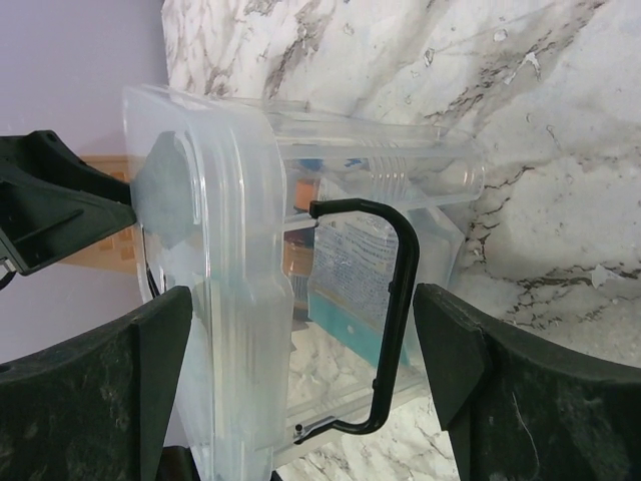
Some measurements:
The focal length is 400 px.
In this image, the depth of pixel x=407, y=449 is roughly 26.3 cm.
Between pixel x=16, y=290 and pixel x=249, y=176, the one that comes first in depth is pixel x=249, y=176.
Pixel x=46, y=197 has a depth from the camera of 26.2 cm.
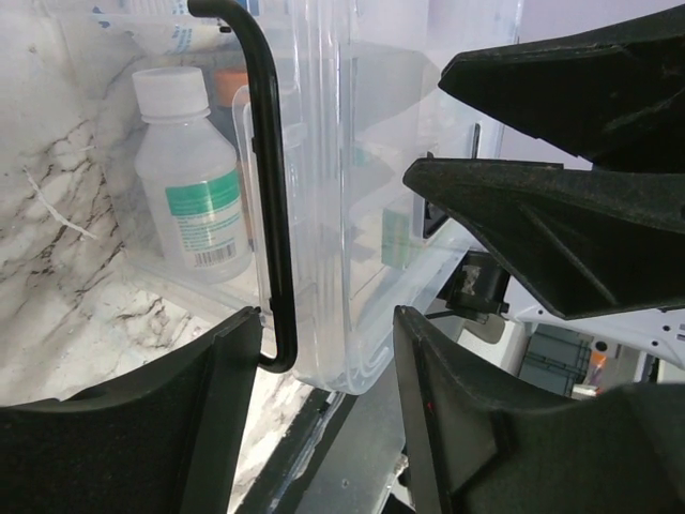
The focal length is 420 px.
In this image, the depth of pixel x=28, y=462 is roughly 4.5 cm.
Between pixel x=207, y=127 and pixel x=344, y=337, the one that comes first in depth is pixel x=344, y=337.
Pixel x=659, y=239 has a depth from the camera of 11.8 cm.
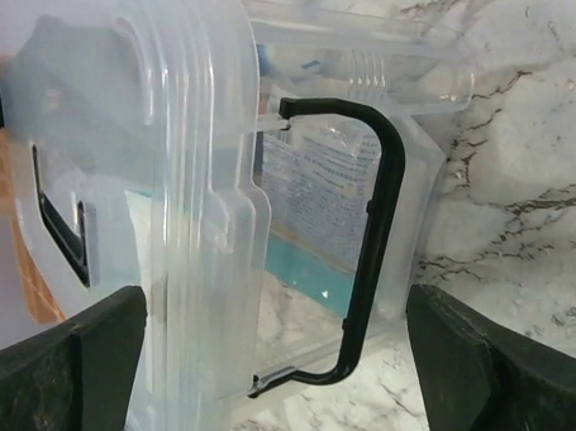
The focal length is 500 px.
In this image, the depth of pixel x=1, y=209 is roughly 42.5 cm.
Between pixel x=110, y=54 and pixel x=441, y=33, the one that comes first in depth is pixel x=110, y=54.
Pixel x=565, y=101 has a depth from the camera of 17.1 cm.
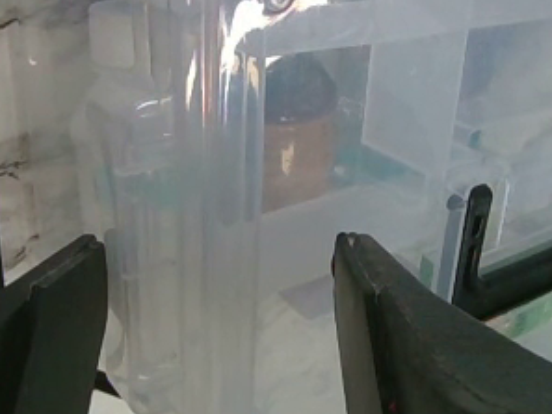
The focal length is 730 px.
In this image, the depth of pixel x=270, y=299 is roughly 14.1 cm.
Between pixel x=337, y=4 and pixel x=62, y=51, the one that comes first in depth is pixel x=337, y=4.
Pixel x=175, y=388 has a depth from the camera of 14.7 cm.
